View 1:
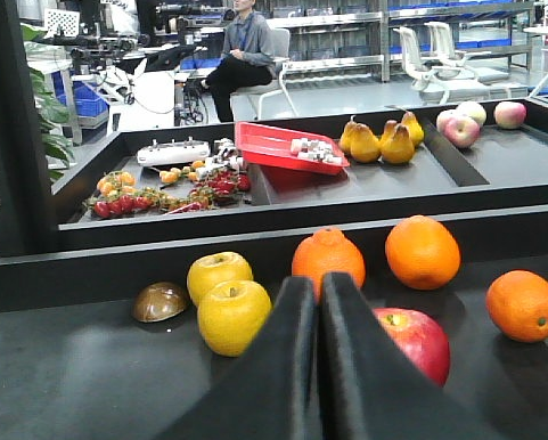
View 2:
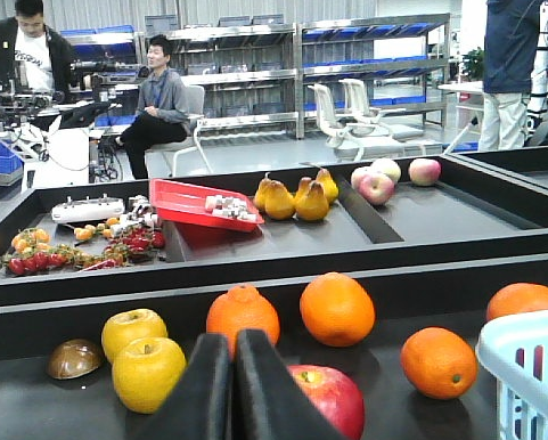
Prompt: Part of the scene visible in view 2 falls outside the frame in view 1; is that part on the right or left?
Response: right

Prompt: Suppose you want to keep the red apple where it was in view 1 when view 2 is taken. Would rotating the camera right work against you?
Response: yes

